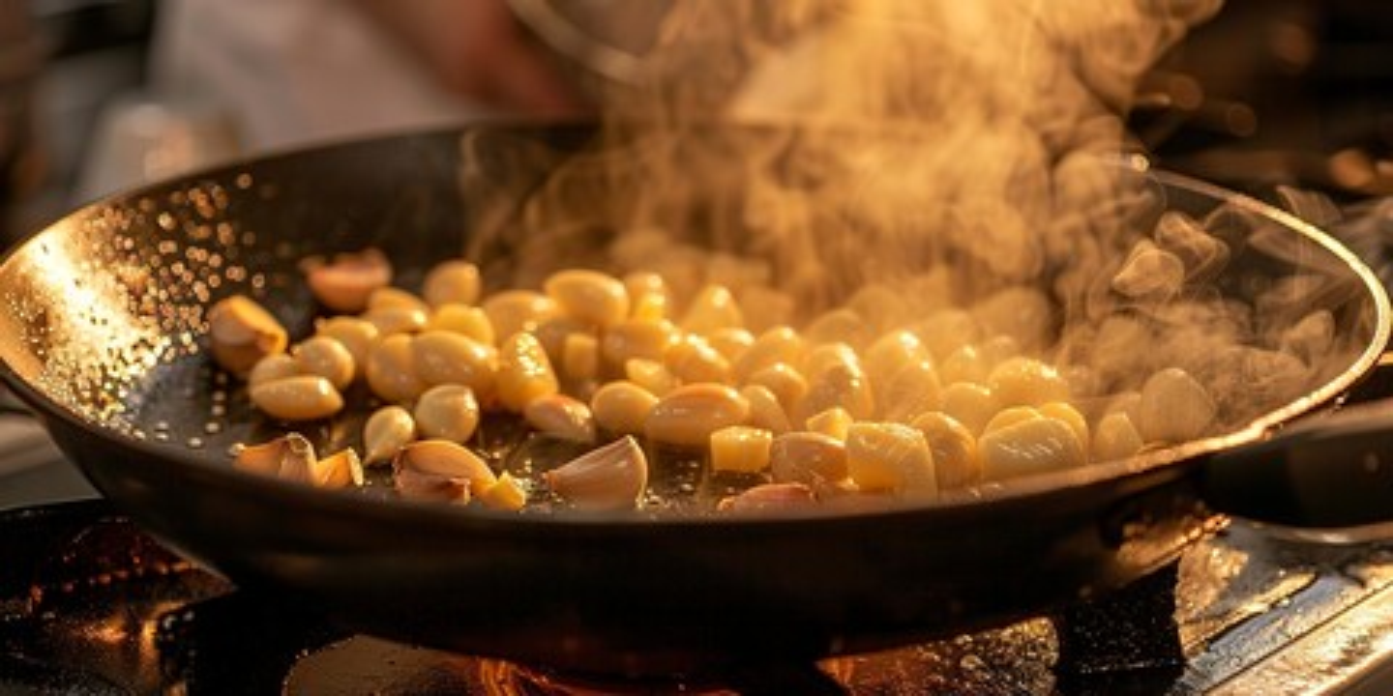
(1) Looking at this picture, how long is the browned garlic clove located at 605,477 (m)? Format: JSON
Solution: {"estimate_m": 0.025}
(2) What's the end-to-end length of the golden garlic clove located at 445,462 (m)? Format: JSON
Solution: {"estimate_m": 0.026}
(3) Please work out how wide the browned garlic clove located at 605,477 is. In m, please. Format: JSON
Solution: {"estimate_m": 0.015}
